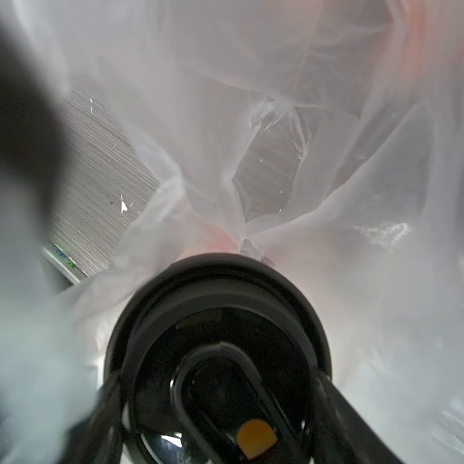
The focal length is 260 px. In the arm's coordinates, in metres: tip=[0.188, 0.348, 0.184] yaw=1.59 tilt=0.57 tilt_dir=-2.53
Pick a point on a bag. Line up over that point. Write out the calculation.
Bag: at (311, 108)
Spot straight below the gripper: (280, 289)
Gap right in the picture ~ 0.028 m
Gap up in the picture ~ 0.159 m
Picture right, in the arm's axes = (cos(yaw), sin(yaw)) = (cos(1.59), sin(1.59)) = (-0.019, 1.000)
Picture up, in the arm's axes = (-sin(yaw), cos(yaw)) = (-1.000, -0.019)
Move = gap right * picture right + gap up * picture up = 0.028 * (-0.019, 1.000) + 0.159 * (-1.000, -0.019) = (-0.160, 0.025) m
Target = tip + move = (0.188, 0.348) + (-0.160, 0.025) = (0.028, 0.373) m
Distance to move = sqrt((-0.160)**2 + 0.025**2) = 0.162 m
Lined up before the move (within 0.02 m)? 0.162 >= 0.02, so no
